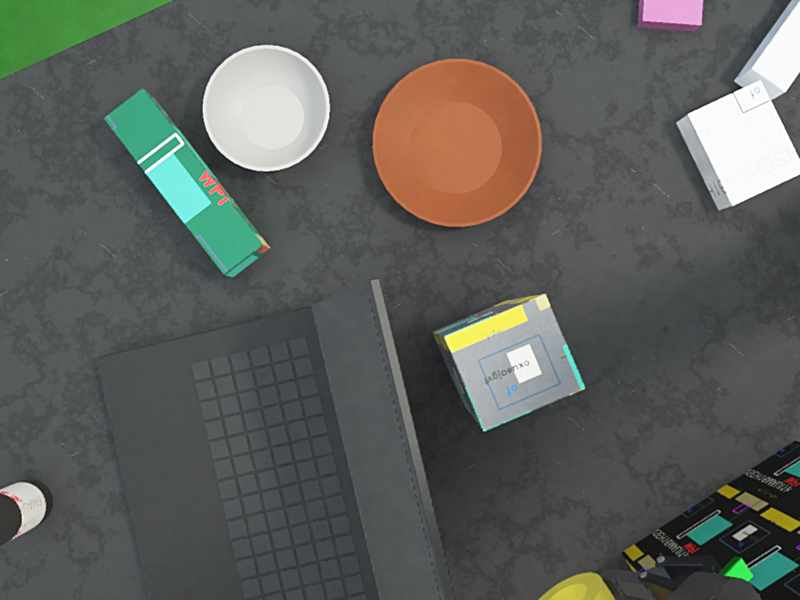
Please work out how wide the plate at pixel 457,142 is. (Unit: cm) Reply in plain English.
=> Around 15.8 centimeters, I'd say.
